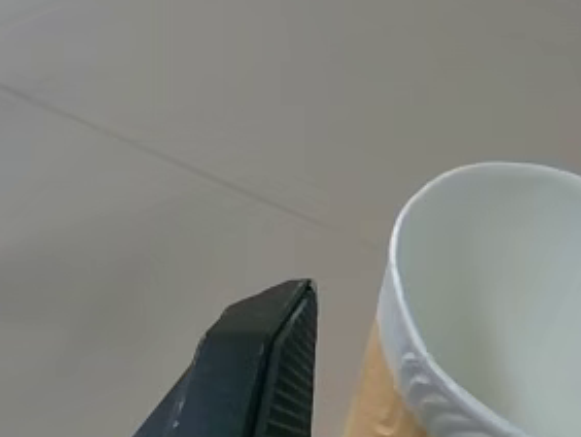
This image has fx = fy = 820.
i need the depth for the spot at pixel x=130, y=60
(a) 286 millimeters
(b) 539 millimeters
=> a
If I'm looking through this camera, how far away is the spot at pixel x=361, y=128?
(a) 63 millimeters
(b) 135 millimeters
(c) 30 millimeters
(d) 290 millimeters
=> d
Compute the norm of the vector from the spot at pixel x=240, y=118 to the spot at pixel x=495, y=99.
(a) 419 millimeters
(b) 110 millimeters
(c) 56 millimeters
(d) 214 millimeters
=> b
Tell me if the spot at pixel x=495, y=99 is beyond 200 millimeters from the camera.
(a) Yes
(b) No
=> a
The spot at pixel x=240, y=118 — depth?
(a) 156 millimeters
(b) 279 millimeters
=> b
Between the spot at pixel x=262, y=388 and the spot at pixel x=367, y=161, which is further from where the shot was taken?
(a) the spot at pixel x=367, y=161
(b) the spot at pixel x=262, y=388
=> a
Estimate how far from the lens the spot at pixel x=518, y=211 is.
(a) 165 millimeters
(b) 100 millimeters
=> a
